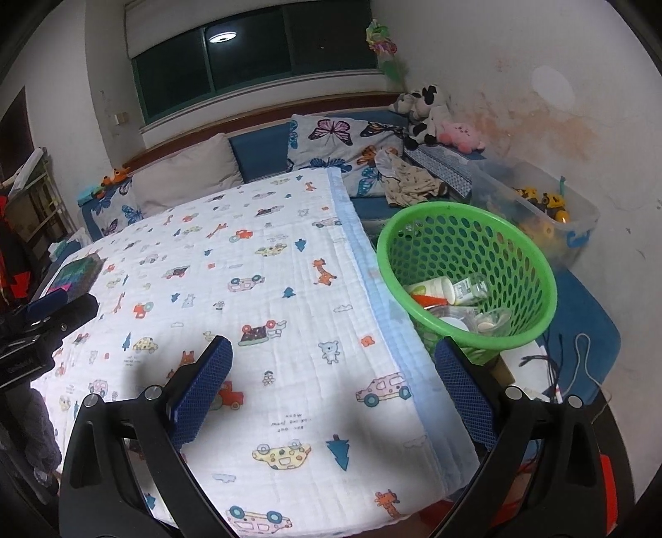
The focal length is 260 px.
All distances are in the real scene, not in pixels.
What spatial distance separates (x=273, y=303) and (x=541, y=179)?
0.985m

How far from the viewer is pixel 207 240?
434 millimetres

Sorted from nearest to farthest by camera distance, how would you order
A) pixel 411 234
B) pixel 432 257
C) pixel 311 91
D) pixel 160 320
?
pixel 160 320 < pixel 411 234 < pixel 432 257 < pixel 311 91

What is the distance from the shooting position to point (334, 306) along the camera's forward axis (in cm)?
28.4

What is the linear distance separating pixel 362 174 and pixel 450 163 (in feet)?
1.344

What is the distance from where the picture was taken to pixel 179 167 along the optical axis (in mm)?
1040

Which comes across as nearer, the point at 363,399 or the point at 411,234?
the point at 363,399

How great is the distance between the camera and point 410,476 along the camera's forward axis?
140 millimetres

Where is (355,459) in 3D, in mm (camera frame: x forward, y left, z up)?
(159, -18, -153)

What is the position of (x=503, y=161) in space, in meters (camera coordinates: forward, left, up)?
(0.763, -0.657, 0.406)

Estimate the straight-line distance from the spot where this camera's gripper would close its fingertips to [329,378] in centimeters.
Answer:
11.3

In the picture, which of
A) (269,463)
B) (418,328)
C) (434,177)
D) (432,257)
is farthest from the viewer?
(434,177)

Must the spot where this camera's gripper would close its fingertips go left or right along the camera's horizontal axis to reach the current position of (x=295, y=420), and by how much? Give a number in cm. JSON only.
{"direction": "left", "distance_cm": 3.4}

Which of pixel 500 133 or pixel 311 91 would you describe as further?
pixel 311 91

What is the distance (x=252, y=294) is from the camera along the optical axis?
0.315 meters

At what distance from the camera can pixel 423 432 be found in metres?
0.167

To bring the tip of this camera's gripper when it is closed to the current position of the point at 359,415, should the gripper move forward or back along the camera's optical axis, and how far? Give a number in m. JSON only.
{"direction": "forward", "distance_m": 0.060}

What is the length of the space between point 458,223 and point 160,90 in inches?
95.81

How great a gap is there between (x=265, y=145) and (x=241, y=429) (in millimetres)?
1315

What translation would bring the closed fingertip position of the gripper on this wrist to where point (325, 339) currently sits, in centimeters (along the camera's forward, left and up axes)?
(12.3, 0.9, -3.8)

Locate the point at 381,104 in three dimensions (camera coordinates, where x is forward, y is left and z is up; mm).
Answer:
(1420, -320, 1076)

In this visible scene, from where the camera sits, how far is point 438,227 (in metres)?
0.414

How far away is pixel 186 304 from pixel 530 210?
75.9cm

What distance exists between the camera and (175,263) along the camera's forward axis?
395mm

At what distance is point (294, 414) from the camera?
196 millimetres

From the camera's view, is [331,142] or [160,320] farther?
[331,142]

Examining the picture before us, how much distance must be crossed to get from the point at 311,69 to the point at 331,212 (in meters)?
1.915
